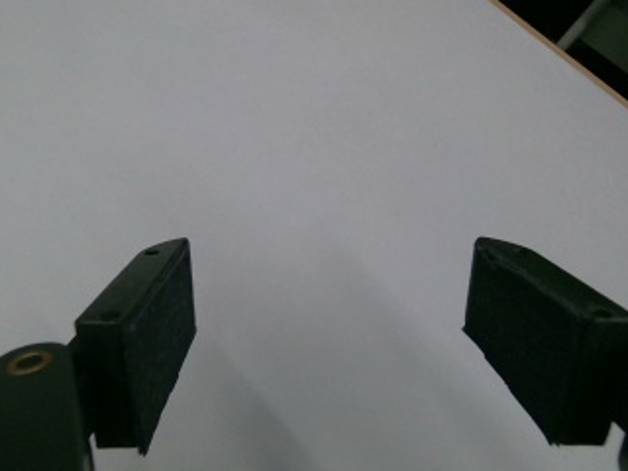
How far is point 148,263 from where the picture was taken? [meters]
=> 0.085 m
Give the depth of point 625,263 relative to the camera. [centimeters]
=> 25.3 cm
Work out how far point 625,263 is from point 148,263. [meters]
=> 0.272 m
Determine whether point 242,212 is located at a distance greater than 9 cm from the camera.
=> yep
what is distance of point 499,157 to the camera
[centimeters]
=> 26.7 cm
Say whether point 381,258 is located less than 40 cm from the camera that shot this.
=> yep
